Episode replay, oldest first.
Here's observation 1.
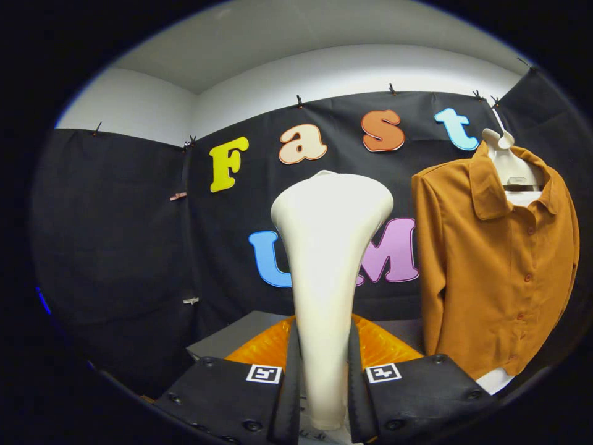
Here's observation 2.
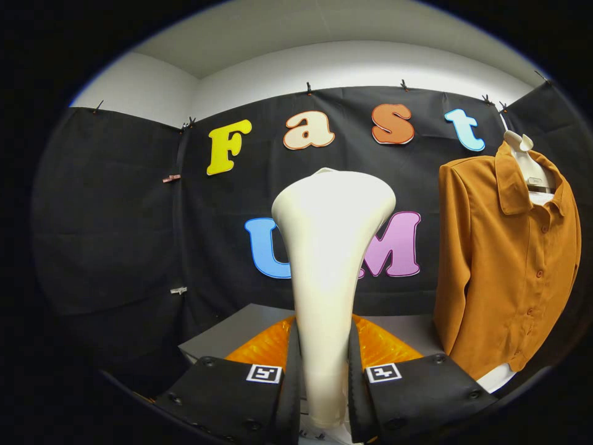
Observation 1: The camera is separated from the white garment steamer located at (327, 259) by 0.118 m.
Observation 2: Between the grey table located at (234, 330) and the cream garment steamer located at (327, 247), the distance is 0.468 m.
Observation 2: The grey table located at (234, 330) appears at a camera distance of 0.432 m.
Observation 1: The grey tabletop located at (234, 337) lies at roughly 0.460 m from the camera.
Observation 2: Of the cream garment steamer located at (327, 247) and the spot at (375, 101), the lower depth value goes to the cream garment steamer located at (327, 247).
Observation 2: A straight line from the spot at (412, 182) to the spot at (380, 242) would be 0.323 m long.
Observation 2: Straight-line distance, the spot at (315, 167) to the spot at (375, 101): 0.501 m.
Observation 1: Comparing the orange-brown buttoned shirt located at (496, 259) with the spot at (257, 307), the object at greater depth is the spot at (257, 307).
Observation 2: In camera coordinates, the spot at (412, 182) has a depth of 0.719 m.
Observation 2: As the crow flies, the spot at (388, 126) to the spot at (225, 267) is 1.128 m.
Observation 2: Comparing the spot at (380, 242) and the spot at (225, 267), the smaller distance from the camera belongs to the spot at (380, 242).
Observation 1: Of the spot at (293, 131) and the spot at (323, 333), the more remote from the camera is the spot at (293, 131).
